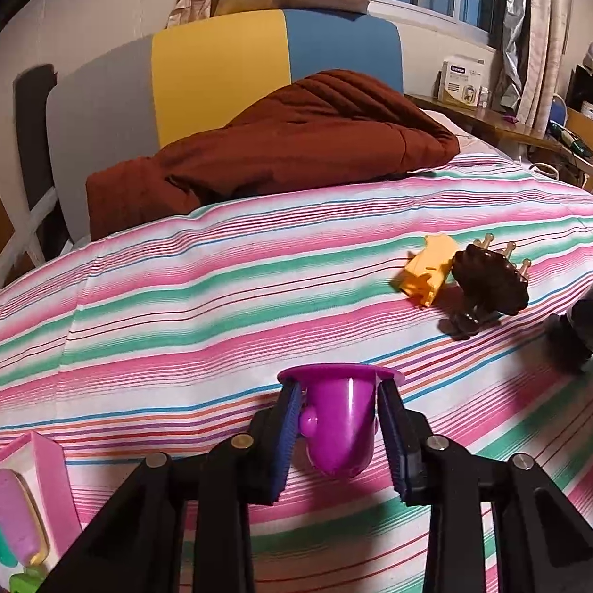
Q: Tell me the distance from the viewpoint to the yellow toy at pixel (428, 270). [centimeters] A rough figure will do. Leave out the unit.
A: 20
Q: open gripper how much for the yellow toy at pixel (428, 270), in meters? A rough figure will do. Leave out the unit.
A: 0.03
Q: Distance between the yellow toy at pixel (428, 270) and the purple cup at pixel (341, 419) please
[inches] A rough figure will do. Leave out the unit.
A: 5
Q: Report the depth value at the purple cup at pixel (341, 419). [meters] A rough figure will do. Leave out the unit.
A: 0.10
